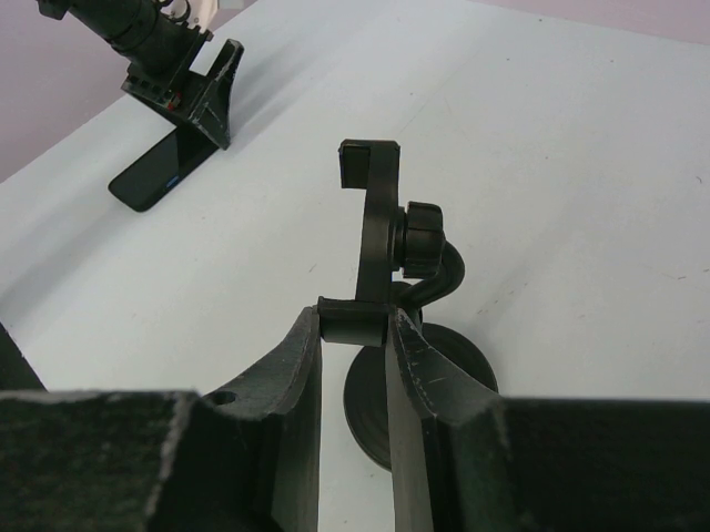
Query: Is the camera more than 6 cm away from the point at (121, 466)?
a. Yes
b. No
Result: b. No
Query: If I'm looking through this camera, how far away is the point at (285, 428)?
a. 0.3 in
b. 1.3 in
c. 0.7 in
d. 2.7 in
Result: d. 2.7 in
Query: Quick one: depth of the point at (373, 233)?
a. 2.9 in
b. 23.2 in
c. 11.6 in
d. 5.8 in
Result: d. 5.8 in
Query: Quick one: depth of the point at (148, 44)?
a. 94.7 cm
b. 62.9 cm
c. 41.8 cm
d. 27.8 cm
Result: c. 41.8 cm
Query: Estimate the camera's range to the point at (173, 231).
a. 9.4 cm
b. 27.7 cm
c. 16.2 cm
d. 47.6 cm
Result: d. 47.6 cm
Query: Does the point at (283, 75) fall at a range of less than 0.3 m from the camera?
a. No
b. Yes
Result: a. No
